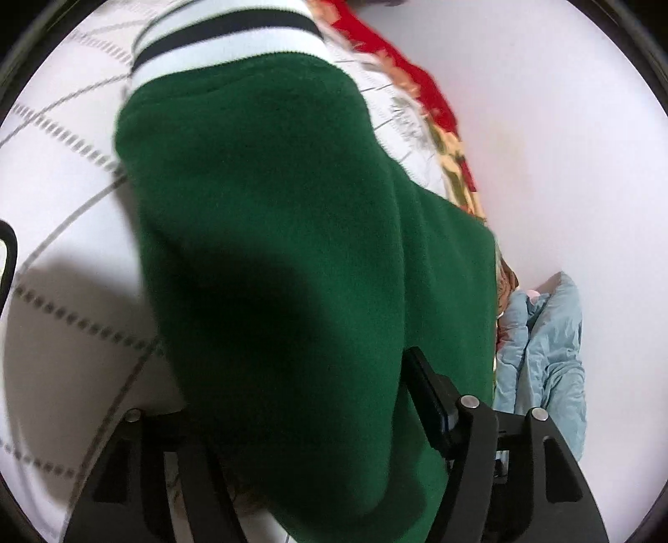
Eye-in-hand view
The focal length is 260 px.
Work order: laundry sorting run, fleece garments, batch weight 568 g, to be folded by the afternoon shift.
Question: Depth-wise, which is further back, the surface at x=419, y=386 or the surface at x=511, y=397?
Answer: the surface at x=511, y=397

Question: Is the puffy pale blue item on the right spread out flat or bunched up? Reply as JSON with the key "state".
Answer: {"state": "bunched up"}

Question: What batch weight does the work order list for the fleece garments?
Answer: 568 g

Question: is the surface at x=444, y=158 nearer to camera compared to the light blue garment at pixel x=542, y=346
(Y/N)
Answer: Y

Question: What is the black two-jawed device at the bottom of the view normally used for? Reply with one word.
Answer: Gripping

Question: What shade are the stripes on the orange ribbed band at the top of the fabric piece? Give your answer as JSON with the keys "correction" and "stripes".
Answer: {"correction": "the ribbed band is white, not orange", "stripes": "black"}

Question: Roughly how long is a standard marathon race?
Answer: About 42 kilometres

